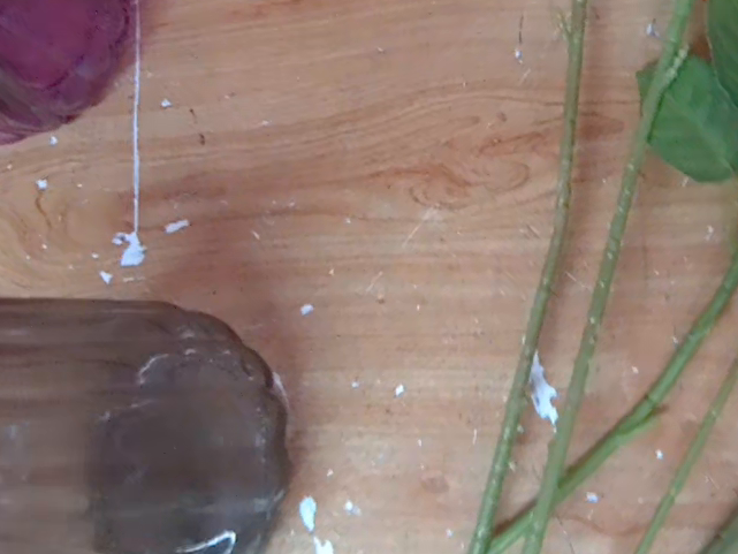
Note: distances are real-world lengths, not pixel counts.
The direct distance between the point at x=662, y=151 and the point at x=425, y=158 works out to 9.3 cm.
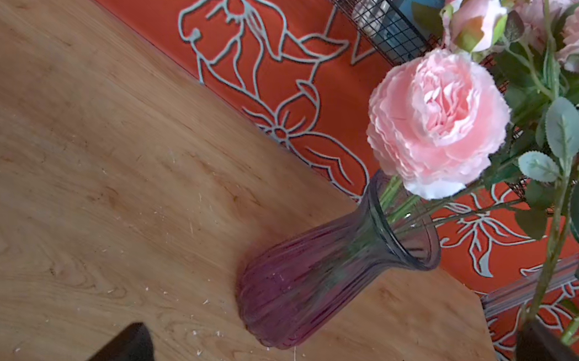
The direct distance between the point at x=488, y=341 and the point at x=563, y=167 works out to 72.0 cm.
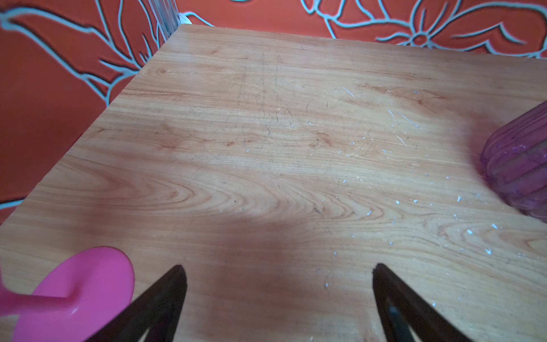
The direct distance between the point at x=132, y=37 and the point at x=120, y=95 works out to 15.1 cm.
